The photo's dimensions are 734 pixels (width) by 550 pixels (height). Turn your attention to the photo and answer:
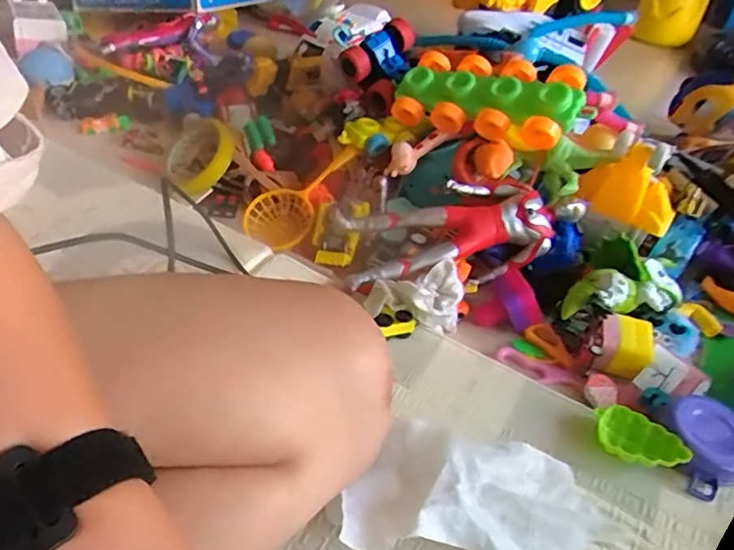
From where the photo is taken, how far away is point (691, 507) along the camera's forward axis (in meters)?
0.42

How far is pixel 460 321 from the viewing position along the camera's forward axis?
0.56 metres

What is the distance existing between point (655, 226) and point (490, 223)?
0.16 metres

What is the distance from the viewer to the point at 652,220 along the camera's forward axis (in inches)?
22.62

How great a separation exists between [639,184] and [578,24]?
0.32 m

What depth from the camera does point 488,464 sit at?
0.41 m

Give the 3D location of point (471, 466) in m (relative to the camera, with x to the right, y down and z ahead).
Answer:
(0.070, 0.129, 0.392)

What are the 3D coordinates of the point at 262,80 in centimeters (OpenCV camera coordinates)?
(-13.7, -25.3, 73.1)

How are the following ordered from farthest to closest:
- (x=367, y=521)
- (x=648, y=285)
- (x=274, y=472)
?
1. (x=648, y=285)
2. (x=367, y=521)
3. (x=274, y=472)

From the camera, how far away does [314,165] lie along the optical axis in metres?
0.68

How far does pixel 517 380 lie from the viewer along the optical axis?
0.49m

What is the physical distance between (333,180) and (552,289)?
0.28 metres

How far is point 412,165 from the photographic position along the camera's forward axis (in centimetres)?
61.8

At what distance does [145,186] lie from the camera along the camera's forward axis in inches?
25.29

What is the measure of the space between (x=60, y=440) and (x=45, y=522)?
2.7cm

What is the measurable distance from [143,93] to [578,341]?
25.12 inches

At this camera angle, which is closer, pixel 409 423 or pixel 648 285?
pixel 409 423

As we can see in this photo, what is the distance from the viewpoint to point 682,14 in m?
1.27

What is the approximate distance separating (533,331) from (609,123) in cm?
26.1

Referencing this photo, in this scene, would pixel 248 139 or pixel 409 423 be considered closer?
pixel 409 423

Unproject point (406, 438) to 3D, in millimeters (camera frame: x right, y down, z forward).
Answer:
(28, 117, 412)

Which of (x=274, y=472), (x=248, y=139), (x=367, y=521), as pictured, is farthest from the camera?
(x=248, y=139)

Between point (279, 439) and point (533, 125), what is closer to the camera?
point (279, 439)
